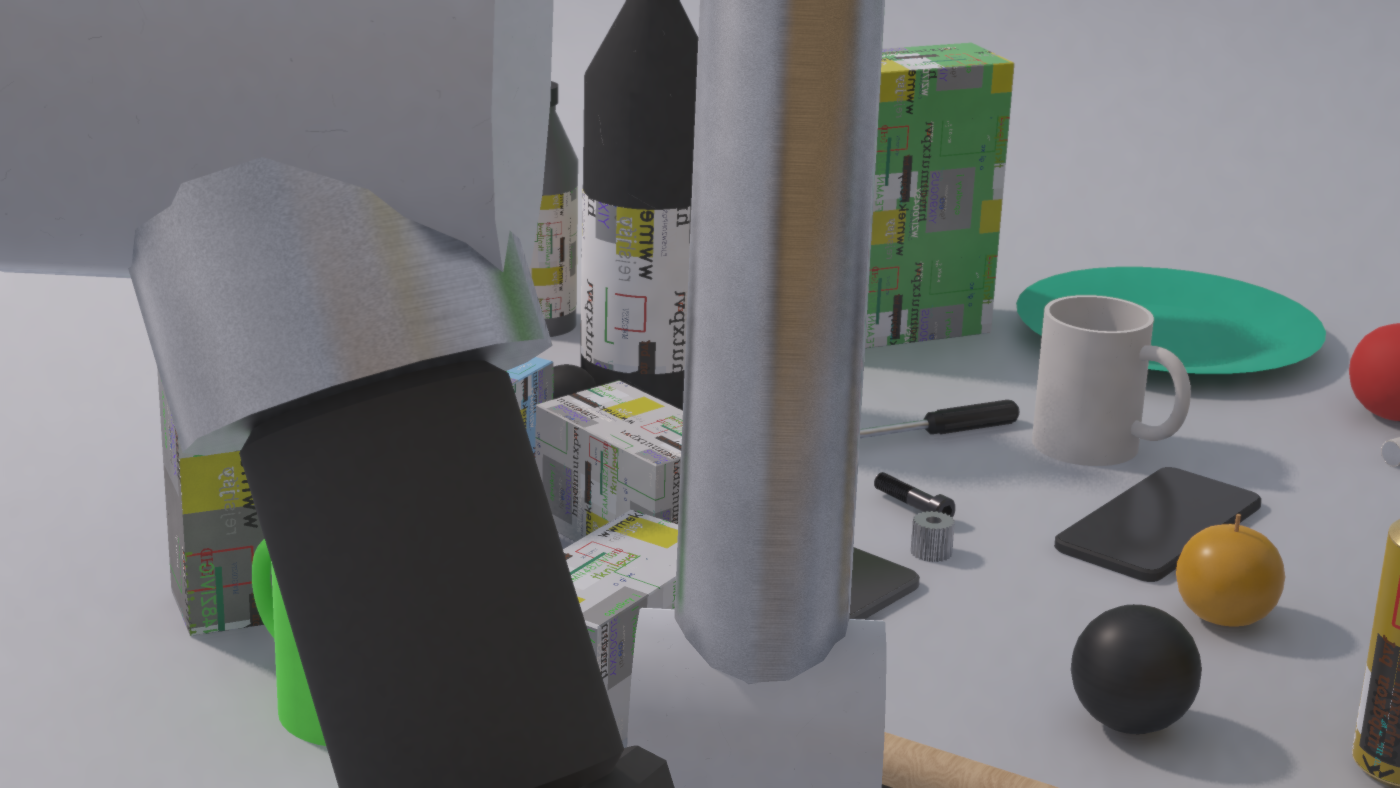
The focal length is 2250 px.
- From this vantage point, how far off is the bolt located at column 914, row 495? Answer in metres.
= 1.41
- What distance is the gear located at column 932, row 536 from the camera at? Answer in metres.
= 1.34
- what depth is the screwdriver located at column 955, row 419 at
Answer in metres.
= 1.52
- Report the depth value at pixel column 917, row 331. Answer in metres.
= 1.69
